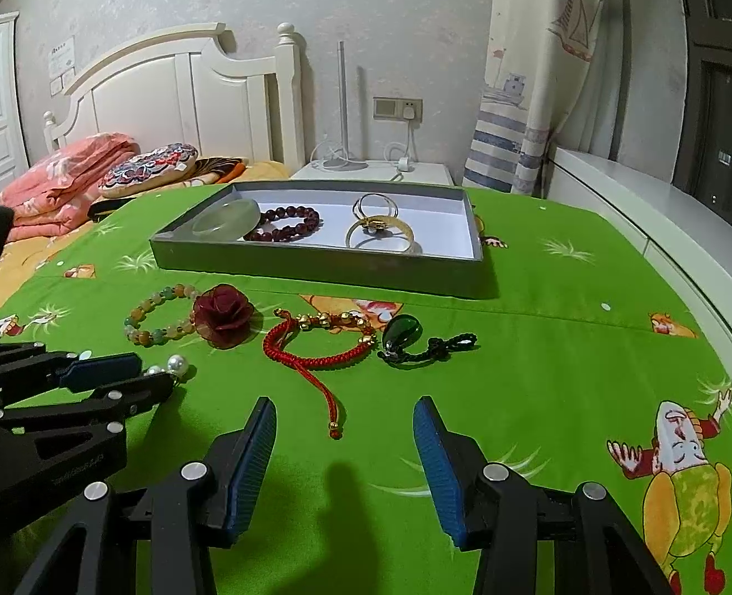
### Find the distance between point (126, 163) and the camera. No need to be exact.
~0.92 meters

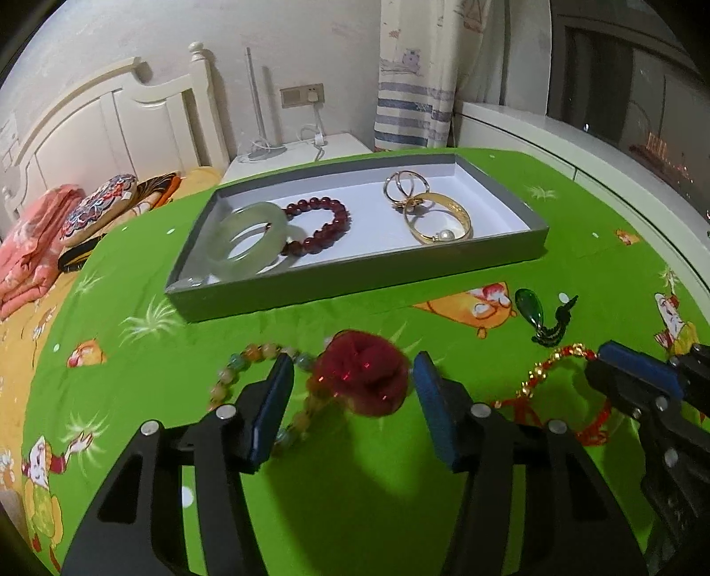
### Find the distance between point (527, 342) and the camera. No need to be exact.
~0.14 meters

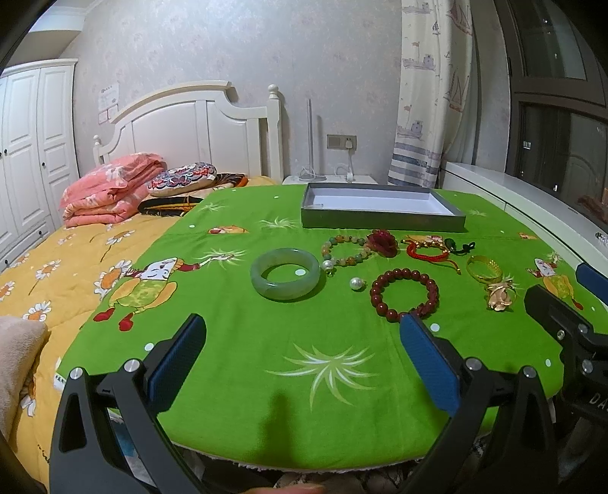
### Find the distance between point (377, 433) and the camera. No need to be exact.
~0.11 meters

